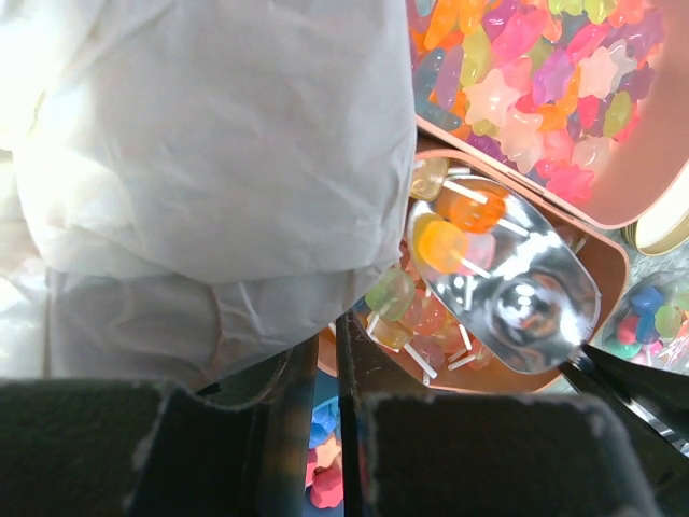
Say the depth of the point at (457, 222). Use cm. Roughly is fine.
18 cm
Depth estimate for the point at (315, 488), please. Use cm. Roughly is fine.
23 cm
Tell me the distance between the point at (231, 404) and the point at (457, 222). Use cm. Roughly is fine.
14 cm
Please determine whether the point at (258, 334) is closer to the camera than the point at (453, 379).
Yes
